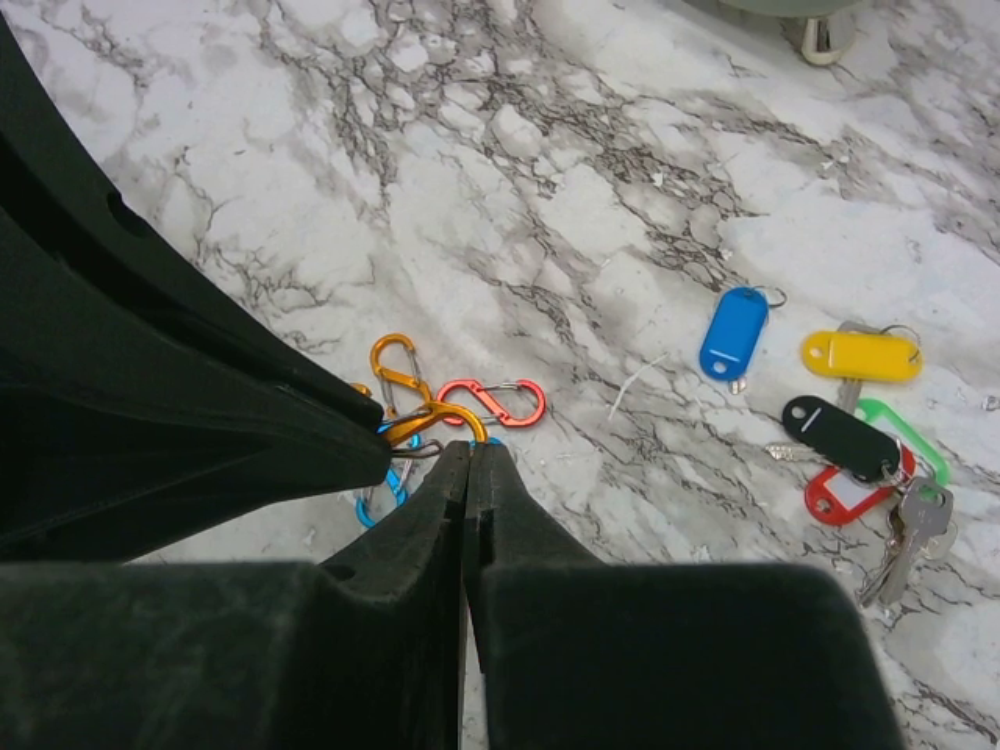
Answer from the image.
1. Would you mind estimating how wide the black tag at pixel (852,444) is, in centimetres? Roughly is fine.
2 centimetres.
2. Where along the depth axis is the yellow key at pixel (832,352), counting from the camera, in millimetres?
277 millimetres.
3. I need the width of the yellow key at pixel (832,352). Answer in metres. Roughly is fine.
0.02 metres.
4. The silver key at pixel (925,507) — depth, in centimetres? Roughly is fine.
24 centimetres.
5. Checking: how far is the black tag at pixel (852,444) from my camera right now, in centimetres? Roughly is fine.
26 centimetres.
